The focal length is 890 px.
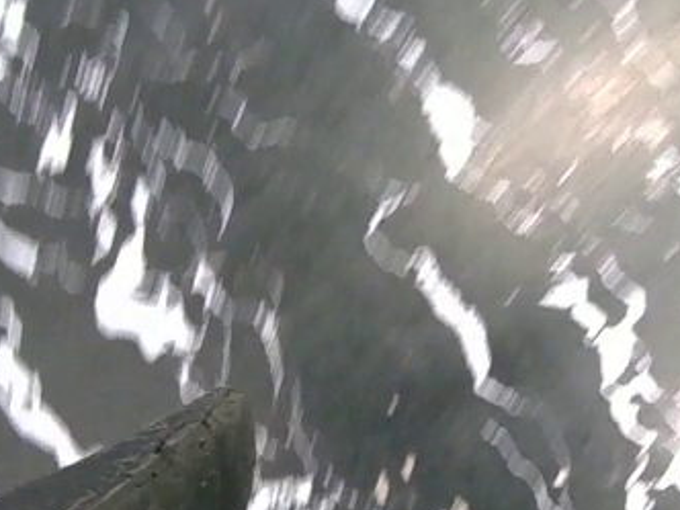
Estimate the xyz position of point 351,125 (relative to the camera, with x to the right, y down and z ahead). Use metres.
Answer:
(0.005, -0.044, 0.311)

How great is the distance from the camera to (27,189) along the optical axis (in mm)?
334

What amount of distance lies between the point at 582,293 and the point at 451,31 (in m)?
0.100

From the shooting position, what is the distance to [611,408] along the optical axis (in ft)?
0.965

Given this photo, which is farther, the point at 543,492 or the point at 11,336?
the point at 11,336

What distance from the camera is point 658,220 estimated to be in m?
0.291

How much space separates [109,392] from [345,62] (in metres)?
0.142

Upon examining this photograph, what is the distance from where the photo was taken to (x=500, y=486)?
30.2 cm

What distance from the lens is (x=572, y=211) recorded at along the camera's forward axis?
296 millimetres

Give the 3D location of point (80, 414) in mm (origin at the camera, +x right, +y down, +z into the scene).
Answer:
(-89, 57, 331)

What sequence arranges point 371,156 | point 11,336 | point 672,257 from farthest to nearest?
1. point 11,336
2. point 371,156
3. point 672,257

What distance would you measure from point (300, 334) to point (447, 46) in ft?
0.366

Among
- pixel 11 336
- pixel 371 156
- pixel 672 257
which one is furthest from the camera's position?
pixel 11 336

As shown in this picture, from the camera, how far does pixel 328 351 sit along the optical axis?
31.4 cm

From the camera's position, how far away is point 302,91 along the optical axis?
31.5 centimetres

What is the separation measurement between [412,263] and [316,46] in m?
0.081

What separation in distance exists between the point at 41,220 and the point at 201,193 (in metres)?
0.057

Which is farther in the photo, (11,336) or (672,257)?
(11,336)

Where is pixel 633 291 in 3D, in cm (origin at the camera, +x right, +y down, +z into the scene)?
(10.1, 1.2, 29.2)

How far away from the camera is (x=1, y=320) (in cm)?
33.7

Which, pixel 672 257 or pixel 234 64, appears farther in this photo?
pixel 234 64

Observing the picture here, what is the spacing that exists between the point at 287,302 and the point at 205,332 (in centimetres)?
3.1

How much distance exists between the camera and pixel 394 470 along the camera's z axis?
0.309m
